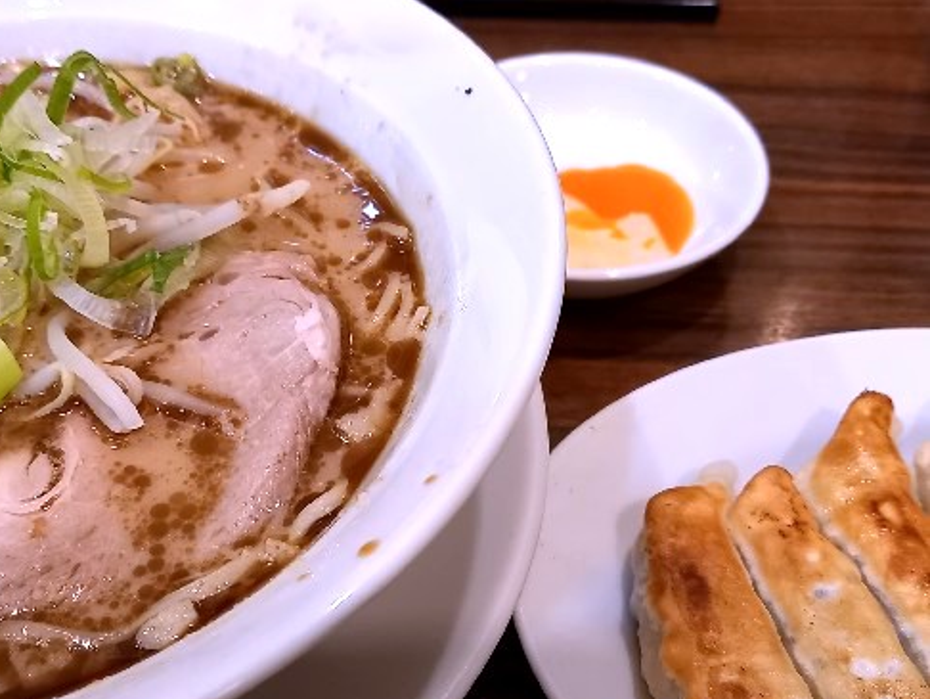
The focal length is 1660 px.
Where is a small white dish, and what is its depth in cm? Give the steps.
Pixel: (653, 138)
Opposite edges: (532, 54), (743, 230)
Size in the image = √((743 - 532)² + (230 - 54)²) = 275 px
True size ≈ 8.0 cm
Distance from the camera = focal length · true size / size in the image = 1660 · 8.0 / 275 = 48.3 cm
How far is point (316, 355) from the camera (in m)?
0.34
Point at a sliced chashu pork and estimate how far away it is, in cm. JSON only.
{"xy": [88, 479], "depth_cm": 32.9}
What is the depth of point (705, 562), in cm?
34.5
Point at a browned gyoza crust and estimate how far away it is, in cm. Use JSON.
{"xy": [749, 667], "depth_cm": 33.0}
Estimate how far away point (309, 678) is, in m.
0.32
